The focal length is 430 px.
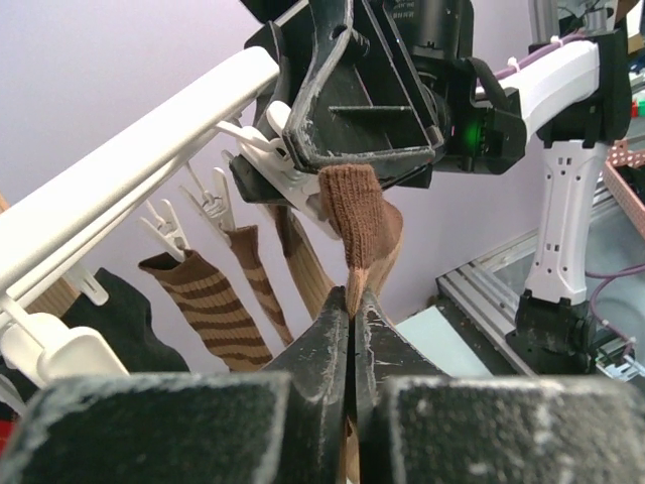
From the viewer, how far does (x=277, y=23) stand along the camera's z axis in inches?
8.82

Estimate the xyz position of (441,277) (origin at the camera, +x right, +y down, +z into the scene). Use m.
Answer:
(0.244, 0.072, 0.862)

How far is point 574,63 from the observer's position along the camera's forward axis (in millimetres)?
402

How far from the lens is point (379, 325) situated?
0.343ft

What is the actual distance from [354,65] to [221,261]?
23.25 inches

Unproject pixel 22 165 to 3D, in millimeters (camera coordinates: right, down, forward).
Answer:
(-407, -104, 622)

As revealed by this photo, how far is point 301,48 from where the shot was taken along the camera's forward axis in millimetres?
215

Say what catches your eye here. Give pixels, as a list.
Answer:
- brown sock (361, 217)
- striped sock (211, 303)

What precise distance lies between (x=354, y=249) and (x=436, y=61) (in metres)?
0.20

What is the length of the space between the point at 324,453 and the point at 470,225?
835 mm

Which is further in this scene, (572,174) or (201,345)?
(201,345)

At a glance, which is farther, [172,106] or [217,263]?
[217,263]

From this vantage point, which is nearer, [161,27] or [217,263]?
[161,27]

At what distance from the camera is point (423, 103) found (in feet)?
0.67

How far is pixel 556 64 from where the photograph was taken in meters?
0.40

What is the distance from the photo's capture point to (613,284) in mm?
683

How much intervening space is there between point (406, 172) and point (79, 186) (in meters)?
0.13

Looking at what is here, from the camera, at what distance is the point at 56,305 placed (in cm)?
45.3
